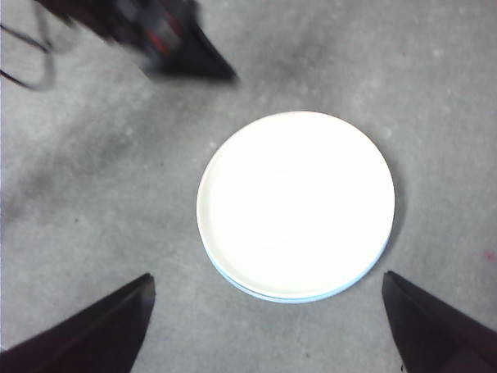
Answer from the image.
Operator: In gripper-forward terms, how far away is the white plate seen at 295,204 from the tips in cm? Use a full sentence.
Robot: Depth-wise, along the approach, the white plate seen at 295,204 lies in front of the fingers by 27.2 centimeters.
Operator: Could you tell me how far to the left or right the white plate seen at 295,204 is from the fingers in cm? Use a full sentence.
Robot: Compared with the fingertips, the white plate seen at 295,204 sits off to the side by 2.9 centimeters to the right.
